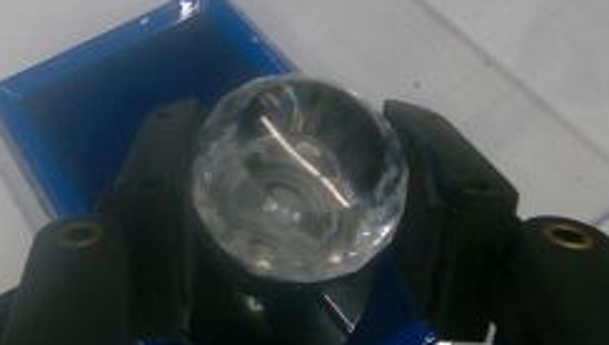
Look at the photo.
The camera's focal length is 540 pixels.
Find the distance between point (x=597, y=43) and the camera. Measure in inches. 8.7 inches.
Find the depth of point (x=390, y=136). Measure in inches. 3.5 inches.
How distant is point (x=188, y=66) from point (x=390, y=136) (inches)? 3.9 inches.
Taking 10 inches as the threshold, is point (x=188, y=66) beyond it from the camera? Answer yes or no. No.
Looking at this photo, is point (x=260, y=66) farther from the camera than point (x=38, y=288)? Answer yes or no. Yes.
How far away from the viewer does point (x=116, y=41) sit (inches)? 6.7 inches.
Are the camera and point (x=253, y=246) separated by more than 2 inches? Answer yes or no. Yes.
